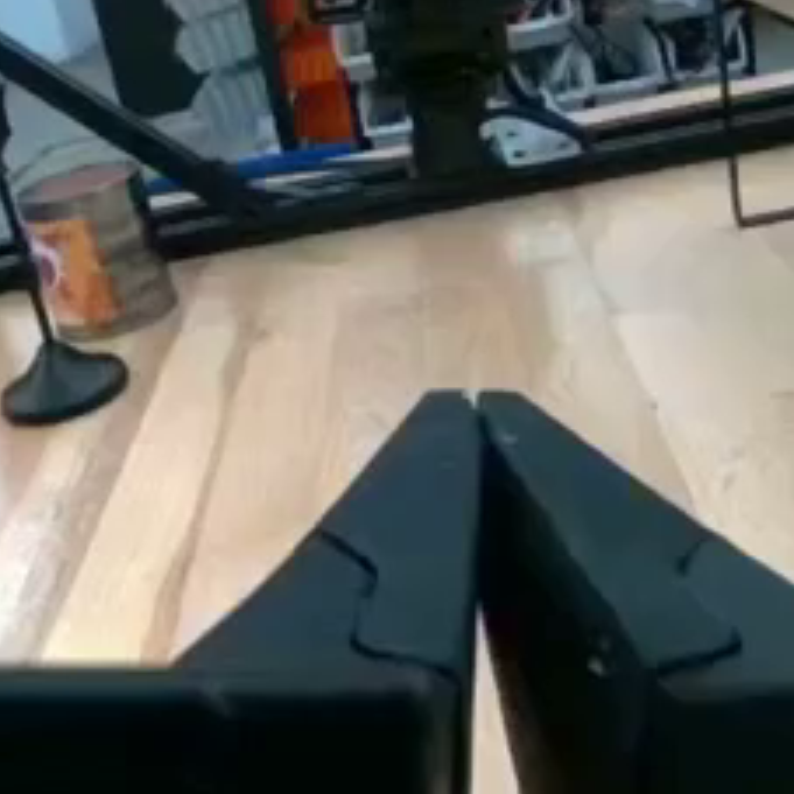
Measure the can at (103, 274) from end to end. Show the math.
Real size ≈ 10.1 cm
Edges: (71, 169), (121, 333)
Size in the image = √((121 - 71)² + (333 - 169)²) = 171 px
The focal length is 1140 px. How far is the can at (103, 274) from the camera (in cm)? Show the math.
Distance = focal length · real size / size in the image = 1140 · 10.1 / 171 = 67.3 cm
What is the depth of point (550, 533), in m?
0.07
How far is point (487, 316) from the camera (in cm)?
59.1
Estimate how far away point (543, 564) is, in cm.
7.7
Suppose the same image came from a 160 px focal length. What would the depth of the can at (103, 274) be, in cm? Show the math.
Distance = focal length · real size / size in the image = 160 · 10.1 / 171 = 9.5 cm
